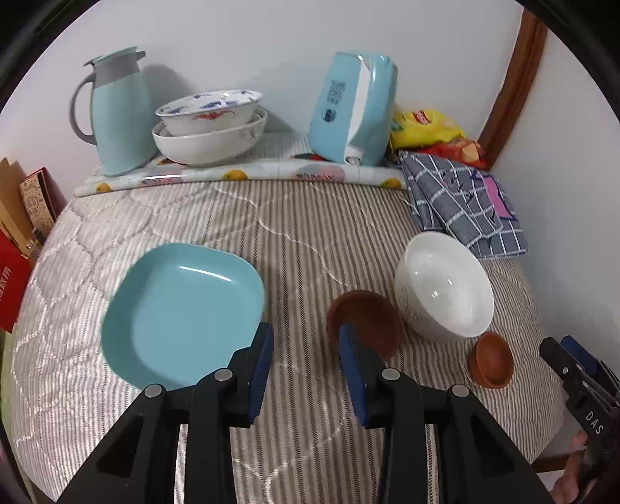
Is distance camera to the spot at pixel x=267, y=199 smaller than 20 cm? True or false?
False
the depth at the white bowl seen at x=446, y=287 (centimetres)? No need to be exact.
25
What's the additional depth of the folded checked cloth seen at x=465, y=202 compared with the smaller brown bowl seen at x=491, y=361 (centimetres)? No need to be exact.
12
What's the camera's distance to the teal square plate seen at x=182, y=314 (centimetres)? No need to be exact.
20
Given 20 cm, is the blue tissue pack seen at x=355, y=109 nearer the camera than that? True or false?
False
